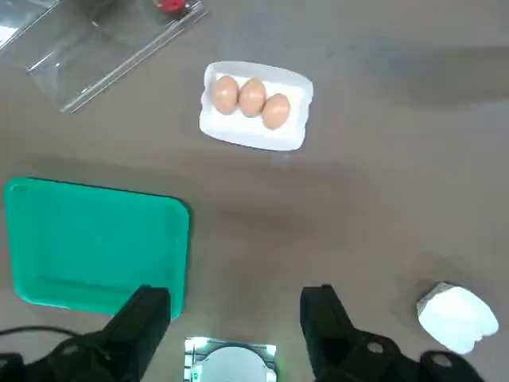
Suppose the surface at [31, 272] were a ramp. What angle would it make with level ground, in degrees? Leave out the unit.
25
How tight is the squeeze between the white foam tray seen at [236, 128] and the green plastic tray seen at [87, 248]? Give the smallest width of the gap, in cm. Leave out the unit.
13
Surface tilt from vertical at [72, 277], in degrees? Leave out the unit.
88
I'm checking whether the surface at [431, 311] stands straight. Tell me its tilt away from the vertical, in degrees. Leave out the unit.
69
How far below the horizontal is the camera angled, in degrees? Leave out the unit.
73
